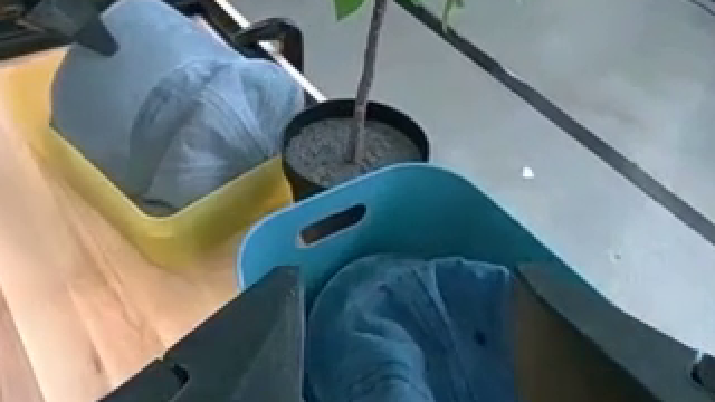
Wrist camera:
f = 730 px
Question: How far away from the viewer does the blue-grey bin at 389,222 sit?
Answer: 54.5 centimetres.

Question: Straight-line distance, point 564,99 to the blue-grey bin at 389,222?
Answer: 199.1 centimetres.

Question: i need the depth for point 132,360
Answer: 53.5 centimetres.

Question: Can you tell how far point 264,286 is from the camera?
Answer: 9.8 centimetres.

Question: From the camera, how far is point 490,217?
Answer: 51.4 centimetres.

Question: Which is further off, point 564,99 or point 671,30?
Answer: Point 671,30.

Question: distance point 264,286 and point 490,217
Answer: 42.9 centimetres.

